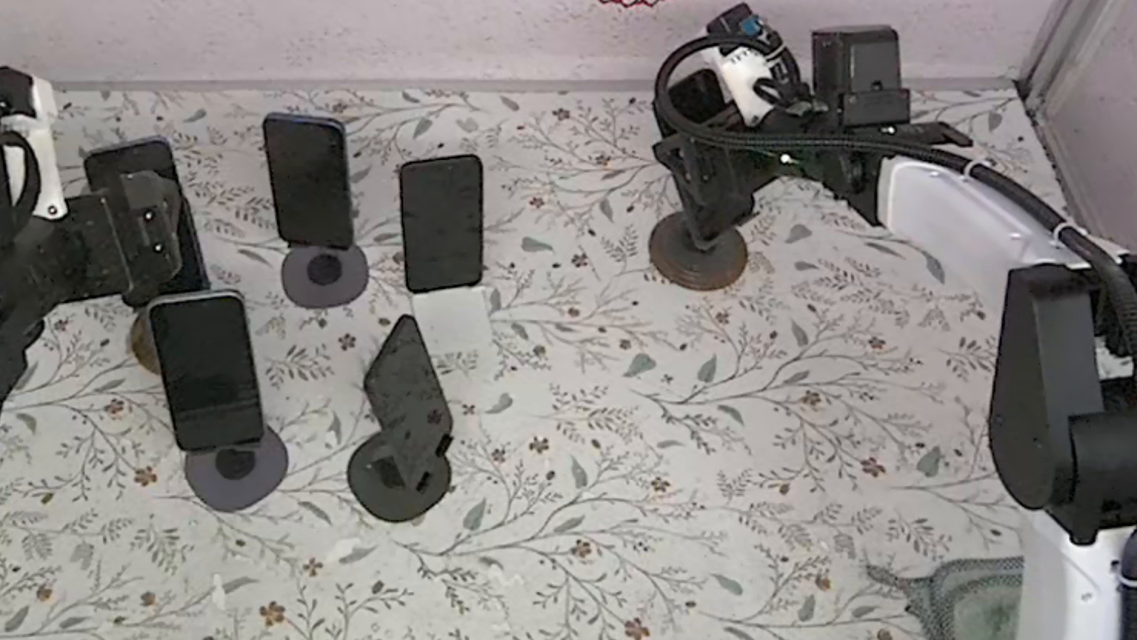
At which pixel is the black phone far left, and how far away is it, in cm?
(188, 257), 97.7 cm
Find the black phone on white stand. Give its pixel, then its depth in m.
(437, 186), 0.960 m
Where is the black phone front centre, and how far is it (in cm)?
(416, 413), 102.6 cm
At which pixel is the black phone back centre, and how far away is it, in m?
(311, 171), 0.979 m
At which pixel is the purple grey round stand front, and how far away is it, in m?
(230, 479), 0.952 m
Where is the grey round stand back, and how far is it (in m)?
(322, 279), 1.084 m
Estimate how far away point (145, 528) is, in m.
0.927
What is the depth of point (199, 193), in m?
1.153
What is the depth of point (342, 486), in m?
0.952
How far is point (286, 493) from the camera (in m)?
0.948
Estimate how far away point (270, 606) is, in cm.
88.5
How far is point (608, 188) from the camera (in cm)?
115.6
